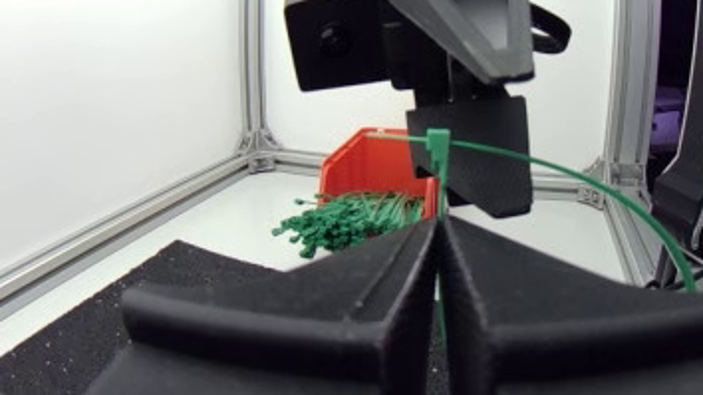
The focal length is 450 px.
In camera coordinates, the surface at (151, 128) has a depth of 706 mm.
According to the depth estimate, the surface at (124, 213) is 641 mm from the camera.
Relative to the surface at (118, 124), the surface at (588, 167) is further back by 98 mm.
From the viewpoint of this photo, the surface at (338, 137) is 902 mm away.
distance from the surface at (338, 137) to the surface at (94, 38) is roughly 508 mm
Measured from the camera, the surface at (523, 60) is 115 mm away.
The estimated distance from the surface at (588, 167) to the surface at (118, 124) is 800 mm.
